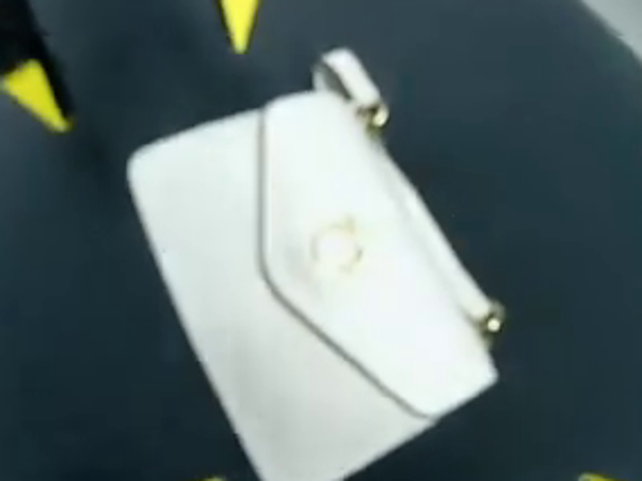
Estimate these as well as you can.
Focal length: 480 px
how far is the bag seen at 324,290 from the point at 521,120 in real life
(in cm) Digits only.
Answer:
21.9
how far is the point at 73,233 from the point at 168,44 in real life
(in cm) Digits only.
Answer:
16.6
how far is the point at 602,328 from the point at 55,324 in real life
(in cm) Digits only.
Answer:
37.5
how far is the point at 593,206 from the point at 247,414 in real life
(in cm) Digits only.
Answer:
28.2
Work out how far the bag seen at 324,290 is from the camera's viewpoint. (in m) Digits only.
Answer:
0.233
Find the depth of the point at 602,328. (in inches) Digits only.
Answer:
11.3
